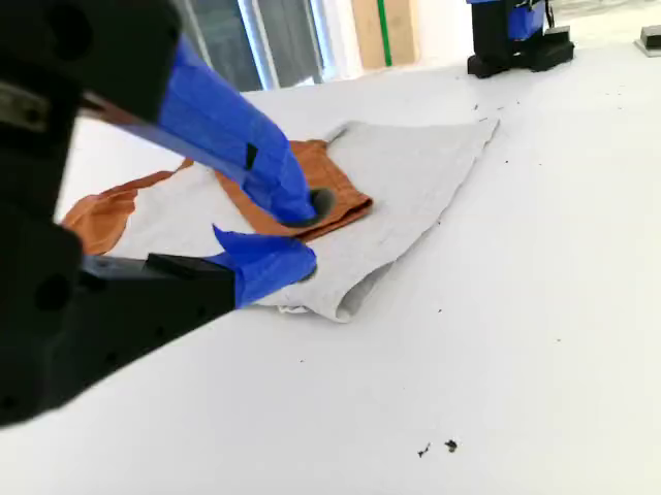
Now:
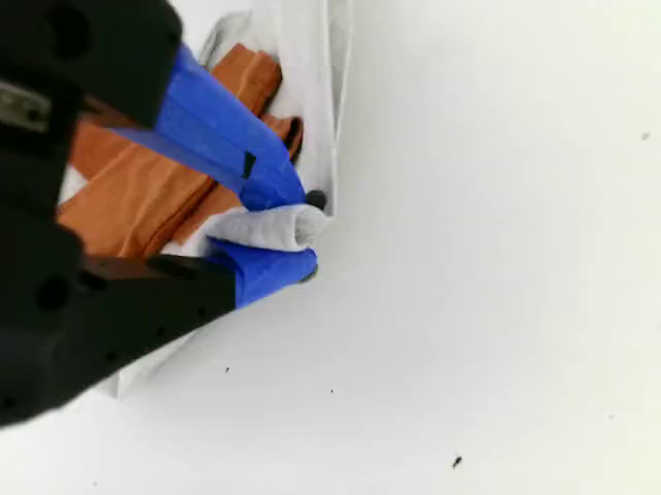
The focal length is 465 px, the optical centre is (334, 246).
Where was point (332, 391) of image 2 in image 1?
hidden
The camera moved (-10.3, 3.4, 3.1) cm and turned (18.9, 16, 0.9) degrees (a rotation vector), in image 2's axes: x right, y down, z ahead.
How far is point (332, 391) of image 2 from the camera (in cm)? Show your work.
Same point in image 1: hidden, so can't triangulate
Depth by eye ≈ 20.3 cm
